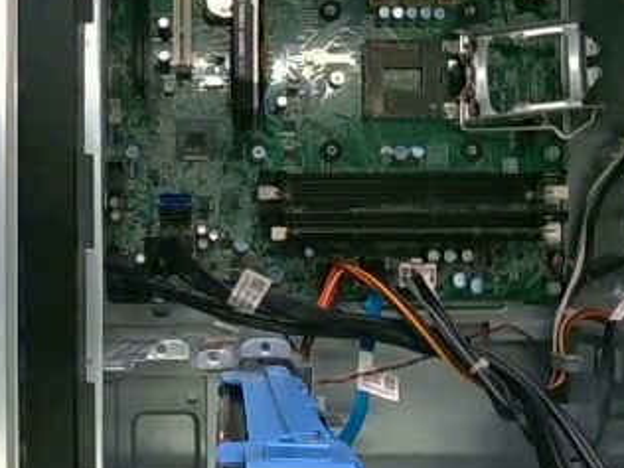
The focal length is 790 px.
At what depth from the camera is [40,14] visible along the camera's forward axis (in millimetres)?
254

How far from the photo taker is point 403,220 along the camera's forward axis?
41.4 centimetres

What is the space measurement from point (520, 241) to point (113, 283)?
215 mm

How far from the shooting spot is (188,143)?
0.41 meters

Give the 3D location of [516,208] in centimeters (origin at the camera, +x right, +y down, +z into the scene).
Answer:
(10.6, -1.3, 42.3)

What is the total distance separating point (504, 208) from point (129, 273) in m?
0.20

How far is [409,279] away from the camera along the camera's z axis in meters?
0.40

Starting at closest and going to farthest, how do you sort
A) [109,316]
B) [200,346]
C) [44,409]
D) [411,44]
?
[44,409] < [200,346] < [109,316] < [411,44]

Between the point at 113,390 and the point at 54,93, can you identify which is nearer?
the point at 54,93

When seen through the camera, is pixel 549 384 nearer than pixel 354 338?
No

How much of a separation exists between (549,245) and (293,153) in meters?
0.15

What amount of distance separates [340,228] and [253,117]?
0.08 metres

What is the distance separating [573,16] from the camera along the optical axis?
0.44 m

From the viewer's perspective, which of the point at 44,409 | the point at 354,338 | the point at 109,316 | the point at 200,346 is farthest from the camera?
the point at 109,316

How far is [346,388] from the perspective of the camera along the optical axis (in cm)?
37.0

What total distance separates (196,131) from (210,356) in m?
0.18

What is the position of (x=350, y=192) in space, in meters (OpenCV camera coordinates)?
(0.019, -0.021, 0.415)

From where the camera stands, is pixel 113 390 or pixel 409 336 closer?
pixel 409 336

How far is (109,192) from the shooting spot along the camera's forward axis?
401mm

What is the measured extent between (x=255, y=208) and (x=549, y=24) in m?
0.18

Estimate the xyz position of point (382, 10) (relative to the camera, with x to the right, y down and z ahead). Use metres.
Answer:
(0.036, -0.116, 0.422)

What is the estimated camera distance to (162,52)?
412mm

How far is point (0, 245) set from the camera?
415mm
